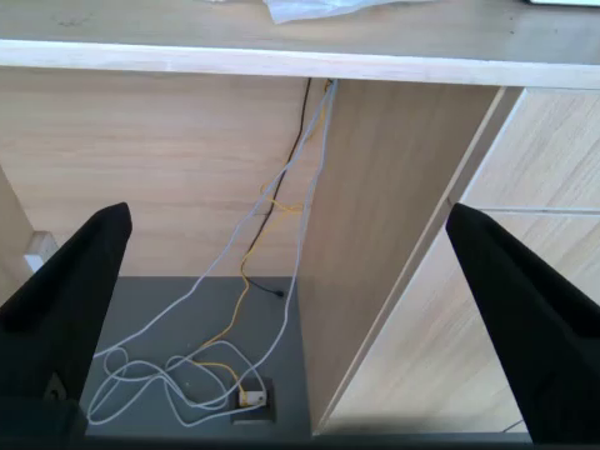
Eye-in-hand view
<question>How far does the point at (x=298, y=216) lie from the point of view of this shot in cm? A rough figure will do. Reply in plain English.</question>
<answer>The camera sees the point at (x=298, y=216) at a depth of 109 centimeters.</answer>
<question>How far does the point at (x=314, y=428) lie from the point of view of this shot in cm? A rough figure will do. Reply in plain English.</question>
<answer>The camera sees the point at (x=314, y=428) at a depth of 98 centimeters.</answer>
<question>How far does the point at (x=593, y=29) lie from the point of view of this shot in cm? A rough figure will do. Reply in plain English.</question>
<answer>The camera sees the point at (x=593, y=29) at a depth of 35 centimeters.</answer>
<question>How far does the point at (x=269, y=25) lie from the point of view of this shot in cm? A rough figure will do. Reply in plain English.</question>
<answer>The camera sees the point at (x=269, y=25) at a depth of 29 centimeters.</answer>
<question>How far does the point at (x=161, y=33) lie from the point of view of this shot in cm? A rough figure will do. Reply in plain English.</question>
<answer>The camera sees the point at (x=161, y=33) at a depth of 27 centimeters.</answer>
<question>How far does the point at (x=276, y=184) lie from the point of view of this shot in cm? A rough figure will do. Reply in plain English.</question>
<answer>The camera sees the point at (x=276, y=184) at a depth of 100 centimeters.</answer>
